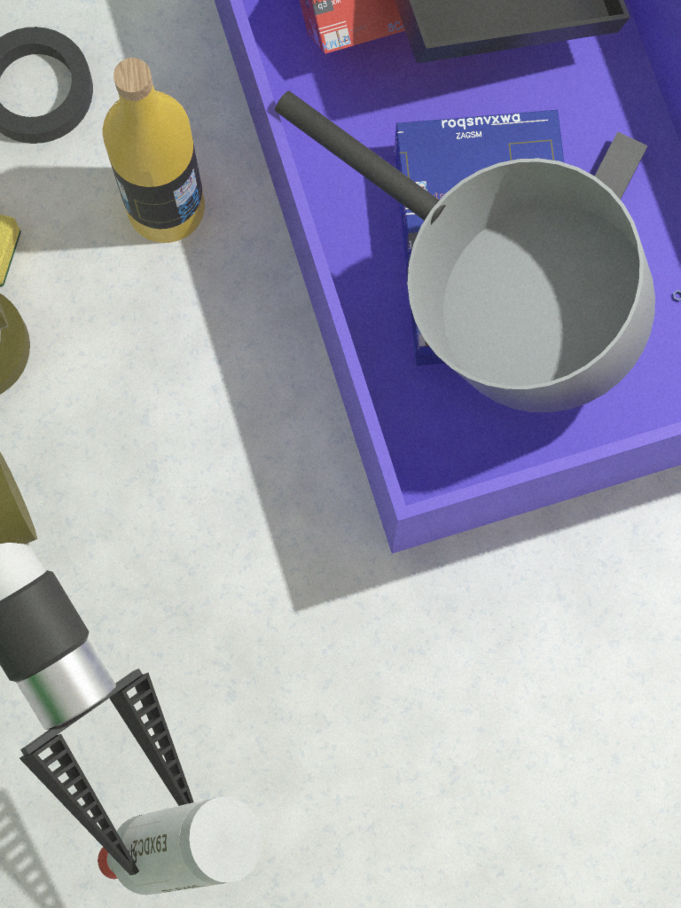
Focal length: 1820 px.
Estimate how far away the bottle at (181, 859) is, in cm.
137.1
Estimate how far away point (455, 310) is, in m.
1.657
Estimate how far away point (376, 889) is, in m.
1.623
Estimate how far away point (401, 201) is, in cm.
157.2
